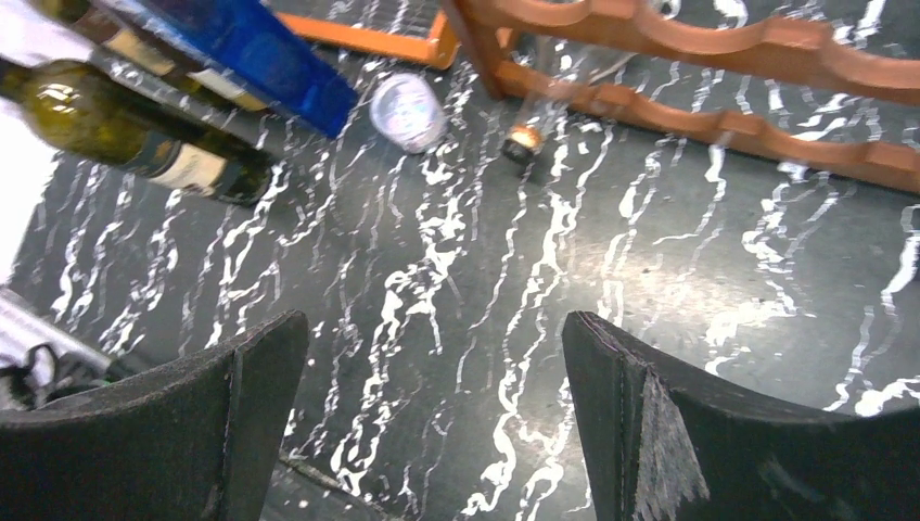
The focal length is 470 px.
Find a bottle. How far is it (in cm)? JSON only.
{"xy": [97, 119], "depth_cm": 35.9}
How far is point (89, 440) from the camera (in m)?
0.062
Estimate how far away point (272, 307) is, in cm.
50.5
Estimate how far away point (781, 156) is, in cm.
36.0
